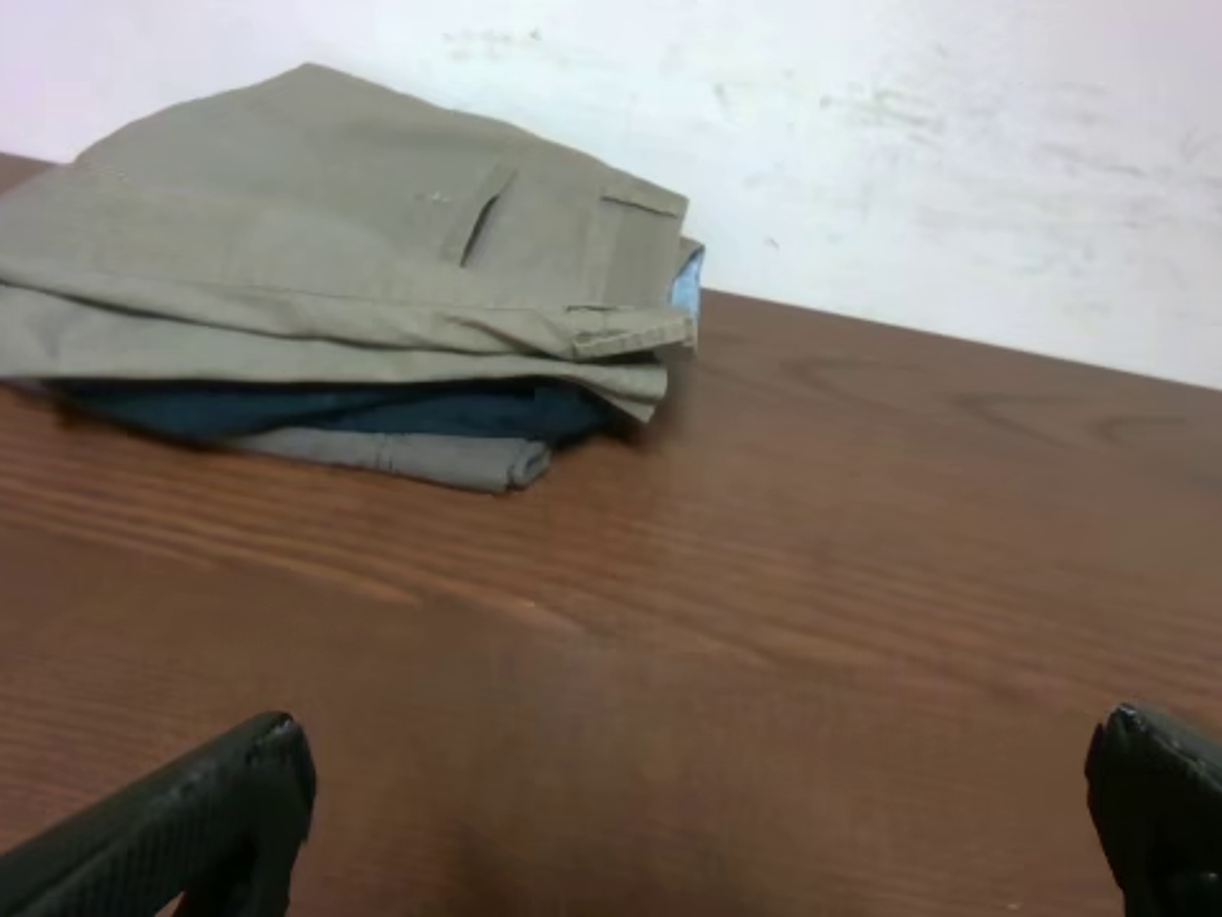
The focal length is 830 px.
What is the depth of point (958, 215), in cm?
56.5
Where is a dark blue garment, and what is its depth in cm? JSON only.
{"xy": [502, 408], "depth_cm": 36.6}
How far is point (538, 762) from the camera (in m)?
0.265
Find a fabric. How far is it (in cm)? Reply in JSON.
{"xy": [490, 467], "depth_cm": 36.5}
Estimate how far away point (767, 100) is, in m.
0.532
